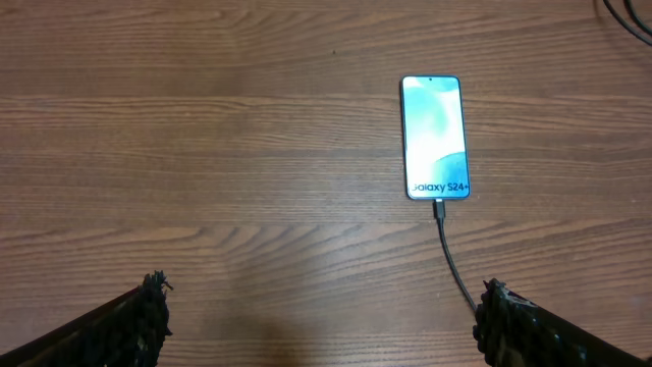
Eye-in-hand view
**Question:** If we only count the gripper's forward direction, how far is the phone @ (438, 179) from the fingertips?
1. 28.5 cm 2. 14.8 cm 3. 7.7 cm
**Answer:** 1

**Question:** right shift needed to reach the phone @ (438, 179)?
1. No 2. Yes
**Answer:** 2

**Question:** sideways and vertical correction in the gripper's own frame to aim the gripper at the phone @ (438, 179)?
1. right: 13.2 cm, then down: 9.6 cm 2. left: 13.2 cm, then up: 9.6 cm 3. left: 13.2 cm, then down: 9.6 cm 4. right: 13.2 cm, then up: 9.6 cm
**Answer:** 1

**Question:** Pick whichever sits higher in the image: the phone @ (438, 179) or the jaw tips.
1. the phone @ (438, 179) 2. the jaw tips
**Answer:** 1

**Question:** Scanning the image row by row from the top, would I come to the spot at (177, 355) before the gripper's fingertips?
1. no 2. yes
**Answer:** 1

